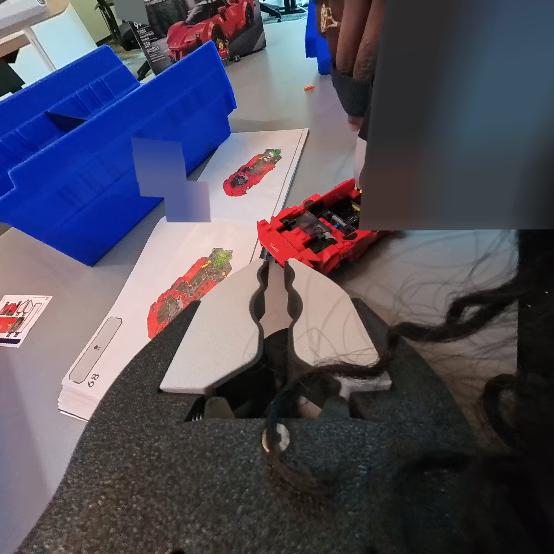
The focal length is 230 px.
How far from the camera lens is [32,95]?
0.29m

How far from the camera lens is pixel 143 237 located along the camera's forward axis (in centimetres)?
26.4

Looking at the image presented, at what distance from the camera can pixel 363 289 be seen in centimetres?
18.3

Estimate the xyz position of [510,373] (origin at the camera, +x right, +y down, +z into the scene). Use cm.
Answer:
(13.8, 5.7, 13.8)

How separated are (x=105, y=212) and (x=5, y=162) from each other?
0.19 metres

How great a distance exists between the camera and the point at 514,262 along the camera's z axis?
0.17 metres

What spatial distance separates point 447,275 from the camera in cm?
17.6

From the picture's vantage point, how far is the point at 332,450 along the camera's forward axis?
48mm

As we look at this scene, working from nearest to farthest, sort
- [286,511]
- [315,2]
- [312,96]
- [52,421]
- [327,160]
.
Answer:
[286,511] → [315,2] → [52,421] → [327,160] → [312,96]

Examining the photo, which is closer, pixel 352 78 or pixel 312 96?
pixel 352 78

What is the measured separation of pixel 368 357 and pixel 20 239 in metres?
0.44

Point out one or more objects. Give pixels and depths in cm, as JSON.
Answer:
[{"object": "open instruction booklet", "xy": [185, 248], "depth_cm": 23.3}, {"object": "red lego car", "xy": [312, 233], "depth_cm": 18.0}]

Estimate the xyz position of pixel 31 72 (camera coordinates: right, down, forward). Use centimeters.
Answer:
(-311.7, -259.4, 294.5)

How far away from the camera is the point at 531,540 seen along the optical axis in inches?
4.13

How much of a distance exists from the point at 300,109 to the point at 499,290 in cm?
35.0

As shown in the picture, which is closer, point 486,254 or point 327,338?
point 327,338

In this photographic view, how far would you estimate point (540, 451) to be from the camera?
11.8 cm

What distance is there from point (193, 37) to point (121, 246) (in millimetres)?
526
